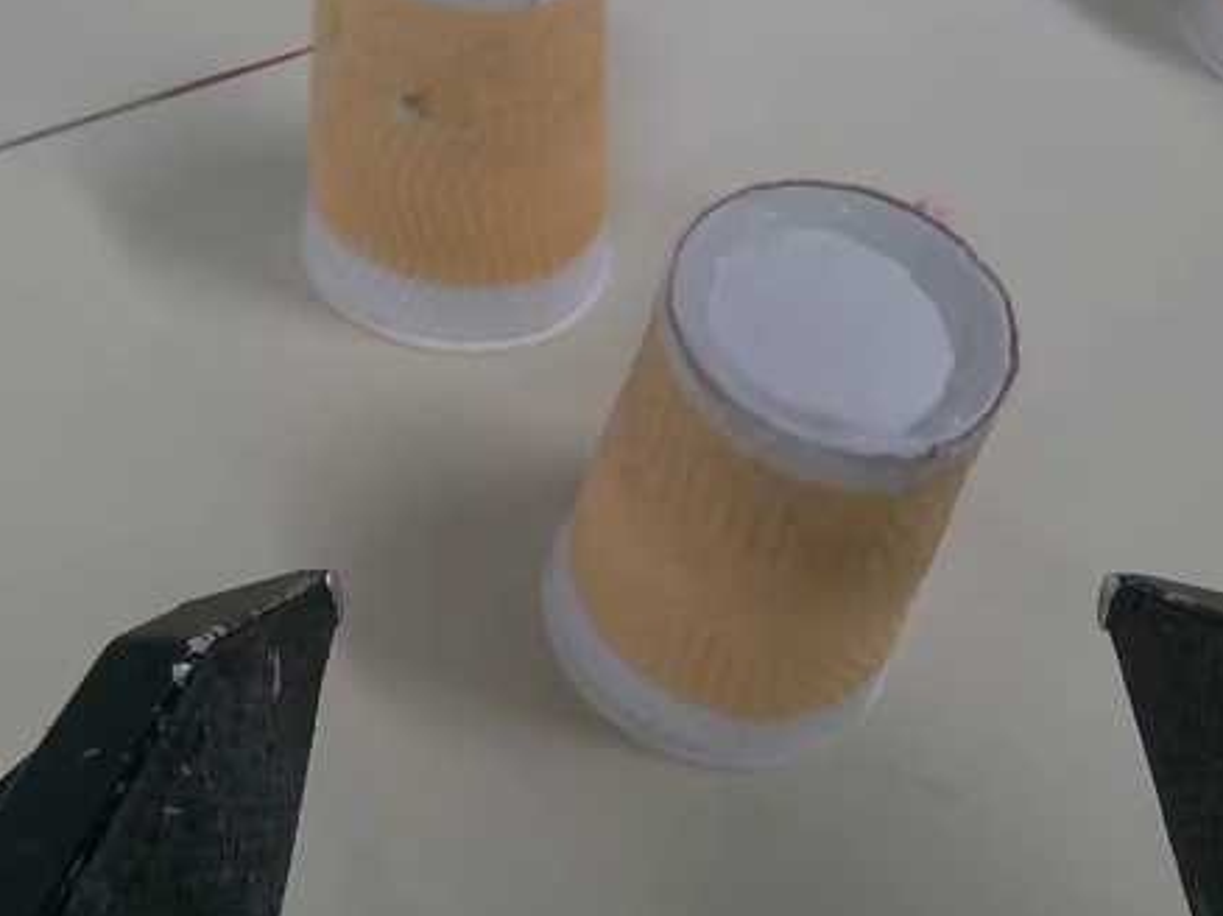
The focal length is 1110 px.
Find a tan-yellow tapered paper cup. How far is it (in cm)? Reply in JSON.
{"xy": [827, 358], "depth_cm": 16.3}
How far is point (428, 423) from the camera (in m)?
0.24
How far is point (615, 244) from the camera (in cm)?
27.9
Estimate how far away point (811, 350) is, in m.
0.16
